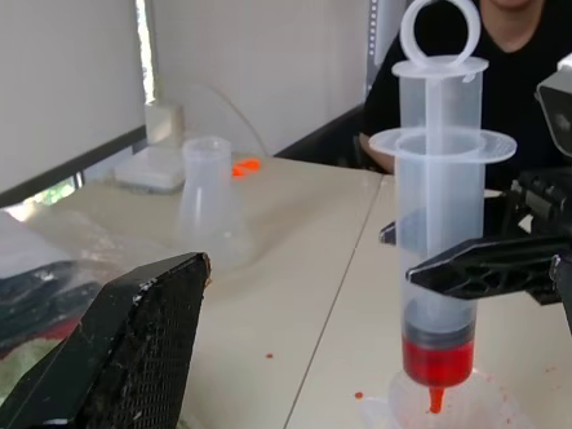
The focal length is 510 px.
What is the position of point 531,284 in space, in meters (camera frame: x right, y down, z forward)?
(0.111, 0.032, 0.221)

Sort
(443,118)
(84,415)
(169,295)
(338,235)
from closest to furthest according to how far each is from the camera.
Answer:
1. (84,415)
2. (169,295)
3. (443,118)
4. (338,235)

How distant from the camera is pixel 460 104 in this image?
0.650ft

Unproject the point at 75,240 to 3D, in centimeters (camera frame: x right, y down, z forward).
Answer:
(-19.3, 2.5, 48.8)

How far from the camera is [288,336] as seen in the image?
17.71 inches

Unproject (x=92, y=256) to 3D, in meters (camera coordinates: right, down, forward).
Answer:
(-0.172, 0.038, 0.469)

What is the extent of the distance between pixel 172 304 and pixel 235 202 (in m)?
0.468

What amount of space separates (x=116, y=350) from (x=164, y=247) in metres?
0.471

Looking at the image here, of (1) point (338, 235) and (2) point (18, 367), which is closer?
(2) point (18, 367)

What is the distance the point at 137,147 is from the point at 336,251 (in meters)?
0.689

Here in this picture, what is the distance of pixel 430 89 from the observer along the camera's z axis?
0.199 m

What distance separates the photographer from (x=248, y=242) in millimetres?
571

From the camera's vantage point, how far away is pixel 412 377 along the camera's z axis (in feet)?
0.842

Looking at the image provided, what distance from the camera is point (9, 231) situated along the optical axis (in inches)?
18.21

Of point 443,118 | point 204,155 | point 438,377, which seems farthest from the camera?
point 204,155

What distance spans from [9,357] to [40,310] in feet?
0.160

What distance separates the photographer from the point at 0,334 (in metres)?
0.370

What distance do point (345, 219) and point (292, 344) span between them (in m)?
0.251

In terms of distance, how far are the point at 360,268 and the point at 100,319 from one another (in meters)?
0.496

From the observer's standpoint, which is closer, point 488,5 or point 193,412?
point 193,412

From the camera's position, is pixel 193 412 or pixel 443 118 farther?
pixel 193 412

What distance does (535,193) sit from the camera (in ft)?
0.767

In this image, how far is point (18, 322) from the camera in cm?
38.1
